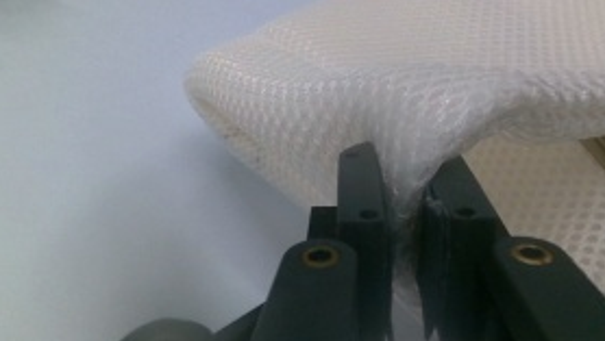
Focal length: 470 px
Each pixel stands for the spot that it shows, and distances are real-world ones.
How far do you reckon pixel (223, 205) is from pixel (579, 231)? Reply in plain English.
The distance of pixel (223, 205) from pixel (579, 231) is about 138 millimeters.
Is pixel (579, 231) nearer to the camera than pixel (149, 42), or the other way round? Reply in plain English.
In this photo, of pixel (149, 42) and pixel (579, 231), the one closer to the camera is pixel (579, 231).
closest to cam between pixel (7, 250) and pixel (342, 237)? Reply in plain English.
Of pixel (7, 250) and pixel (342, 237), the shallower in depth is pixel (342, 237).
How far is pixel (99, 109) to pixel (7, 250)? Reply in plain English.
The distance separating pixel (99, 109) and pixel (7, 250) is roughly 75 millimeters.
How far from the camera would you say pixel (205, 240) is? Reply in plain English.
Pixel (205, 240) appears at a camera distance of 191 millimeters.
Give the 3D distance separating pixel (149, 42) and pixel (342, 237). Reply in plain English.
A straight line from pixel (149, 42) to pixel (342, 237) would be 223 millimeters long.
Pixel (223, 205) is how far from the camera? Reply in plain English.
The distance between the camera and pixel (223, 205) comes out to 199 millimeters.
